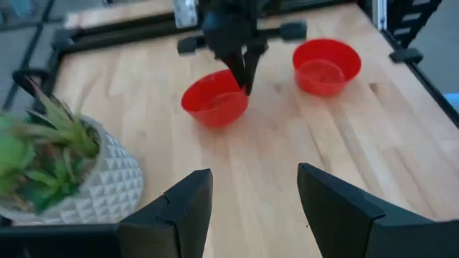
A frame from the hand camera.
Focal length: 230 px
In the wrist view, how should the gripper be shifted to sit in line with the red mini bowl at (327, 63)? Tell me briefly.
181 mm right and 25 mm up to line up with the red mini bowl at (327, 63).
Along the approach direction, how far must the gripper still advance to reach the green plant at (48, 142)? Tell me briefly.
I'd say 125 mm.
Where along the depth axis is the red mini bowl at (327, 63), counting from the camera? Tell me briefly.
About 465 mm from the camera.
Where is the green plant at (48, 142) left-right relative to the gripper fingers, and how far? Tell me briefly.
About 202 mm left, I think.
